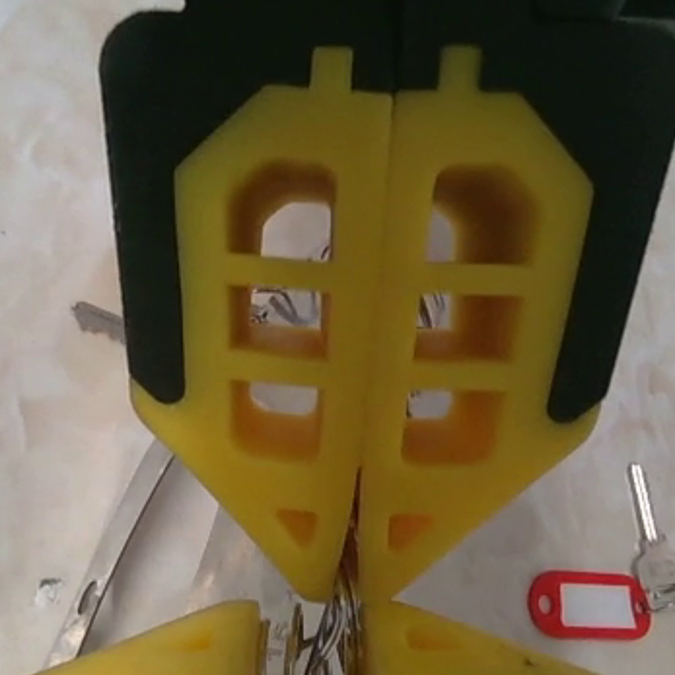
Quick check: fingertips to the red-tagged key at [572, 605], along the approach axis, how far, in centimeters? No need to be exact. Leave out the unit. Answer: 12
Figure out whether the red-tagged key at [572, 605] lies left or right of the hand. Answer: right
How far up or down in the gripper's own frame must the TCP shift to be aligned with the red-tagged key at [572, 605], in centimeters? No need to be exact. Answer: 12 down
